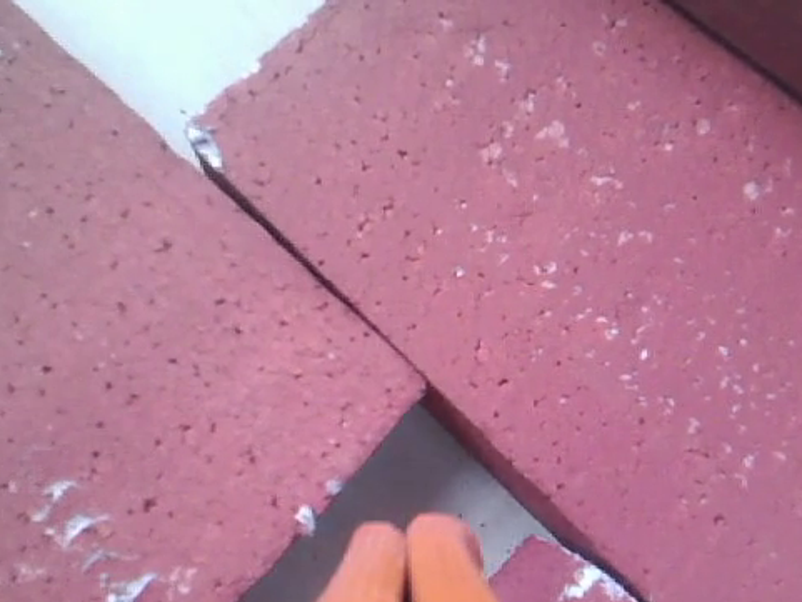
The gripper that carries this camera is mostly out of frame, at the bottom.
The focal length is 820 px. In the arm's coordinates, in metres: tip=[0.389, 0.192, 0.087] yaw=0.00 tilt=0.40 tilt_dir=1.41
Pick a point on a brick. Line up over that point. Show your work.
Brick: pixel (125, 387)
Going straight down, the gripper lands at: (380, 500)
Gap right in the picture ≈ -0.054 m
Gap up in the picture ≈ 0.029 m
Picture right, in the arm's axes = (cos(yaw), sin(yaw)) = (cos(0.00), sin(0.00)) = (1.000, 0.000)
Picture up, in the arm's axes = (-sin(yaw), cos(yaw)) = (0.000, 1.000)
Move = gap right * picture right + gap up * picture up = -0.054 * (1.000, 0.000) + 0.029 * (0.000, 1.000) = (-0.054, 0.029) m
New position = tip + move = (0.389, 0.192) + (-0.054, 0.029) = (0.335, 0.221) m
Length of the move = sqrt((-0.054)^2 + 0.029^2) = 0.061 m
Lined up to begin with (within 0.02 m)? 0.061 >= 0.02, so no
